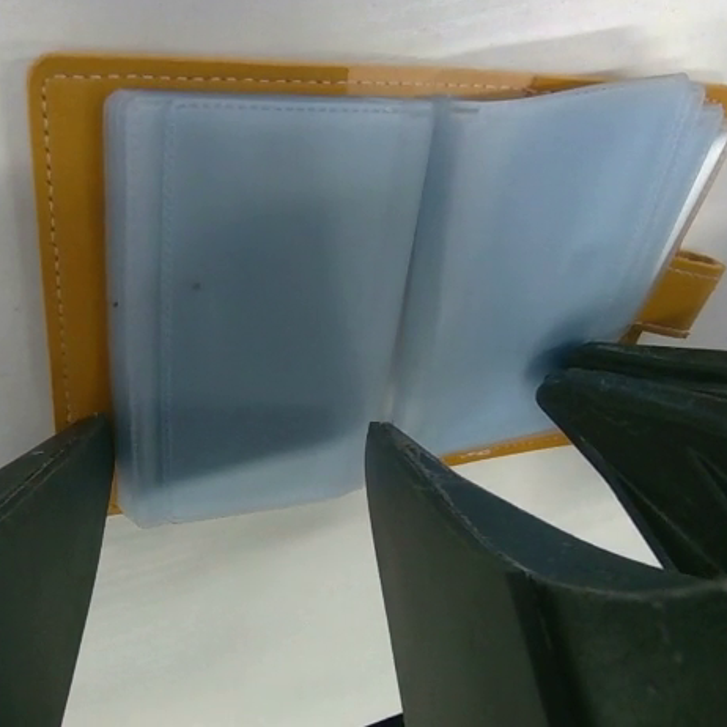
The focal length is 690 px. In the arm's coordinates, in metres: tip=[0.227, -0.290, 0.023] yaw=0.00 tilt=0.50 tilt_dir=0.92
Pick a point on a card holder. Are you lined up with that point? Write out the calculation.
Card holder: at (265, 188)
Spot straight below the gripper: (235, 422)
Error right in the picture: about 0.007 m
Error up in the picture: about 0.052 m
Picture right, in the arm's axes = (cos(yaw), sin(yaw)) = (cos(0.00), sin(0.00)) = (1.000, 0.000)
Picture up, in the arm's axes = (-sin(yaw), cos(yaw)) = (0.000, 1.000)
Move = error right * picture right + error up * picture up = 0.007 * (1.000, 0.000) + 0.052 * (0.000, 1.000) = (0.007, 0.052) m
Target = tip + move = (0.227, -0.290) + (0.007, 0.052) = (0.234, -0.238) m
Length of the move = sqrt(0.007^2 + 0.052^2) = 0.052 m
Lined up (within 0.02 m)? 0.052 >= 0.02, so no
